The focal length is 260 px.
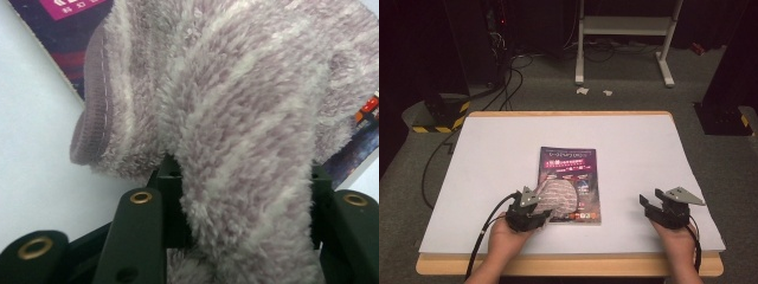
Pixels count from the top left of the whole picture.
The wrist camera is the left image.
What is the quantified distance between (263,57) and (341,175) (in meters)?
0.087

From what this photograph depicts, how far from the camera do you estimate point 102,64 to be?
0.312 feet

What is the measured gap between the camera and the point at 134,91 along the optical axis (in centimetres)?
9.3

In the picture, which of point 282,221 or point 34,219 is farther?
point 34,219

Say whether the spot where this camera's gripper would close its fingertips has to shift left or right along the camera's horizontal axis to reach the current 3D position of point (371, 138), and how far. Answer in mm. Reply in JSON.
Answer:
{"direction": "right", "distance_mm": 76}

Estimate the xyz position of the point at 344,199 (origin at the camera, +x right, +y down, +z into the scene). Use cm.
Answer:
(4.3, 1.6, 6.8)

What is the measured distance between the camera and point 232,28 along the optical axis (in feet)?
0.209

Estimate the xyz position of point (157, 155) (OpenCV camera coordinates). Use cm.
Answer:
(-1.1, 0.5, 9.7)

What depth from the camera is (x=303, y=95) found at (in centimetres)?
5.9

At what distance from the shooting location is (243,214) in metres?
0.061

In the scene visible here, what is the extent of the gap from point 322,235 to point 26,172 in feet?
0.442

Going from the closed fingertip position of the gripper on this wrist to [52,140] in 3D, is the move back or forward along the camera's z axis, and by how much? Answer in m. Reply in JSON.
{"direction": "forward", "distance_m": 0.029}

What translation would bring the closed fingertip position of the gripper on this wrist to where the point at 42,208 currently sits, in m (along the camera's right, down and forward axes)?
(-0.086, 0.023, 0.011)

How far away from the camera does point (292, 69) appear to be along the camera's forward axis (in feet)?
0.195

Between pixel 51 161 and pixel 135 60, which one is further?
pixel 51 161

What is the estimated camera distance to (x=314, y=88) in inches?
2.39

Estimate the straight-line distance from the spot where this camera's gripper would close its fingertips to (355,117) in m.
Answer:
0.077

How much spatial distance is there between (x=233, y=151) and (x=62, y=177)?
0.101m

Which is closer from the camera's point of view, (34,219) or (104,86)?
(104,86)

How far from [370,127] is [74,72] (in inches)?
6.54

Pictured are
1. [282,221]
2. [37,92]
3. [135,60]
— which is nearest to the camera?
[282,221]

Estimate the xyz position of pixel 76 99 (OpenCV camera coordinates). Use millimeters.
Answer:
(-65, -25, 153)

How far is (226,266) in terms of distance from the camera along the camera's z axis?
65 mm

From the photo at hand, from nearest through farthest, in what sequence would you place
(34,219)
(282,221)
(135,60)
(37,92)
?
(282,221)
(135,60)
(34,219)
(37,92)

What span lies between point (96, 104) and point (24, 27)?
0.458 feet

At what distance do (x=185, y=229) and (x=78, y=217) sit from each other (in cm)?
6.5

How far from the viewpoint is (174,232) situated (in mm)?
80
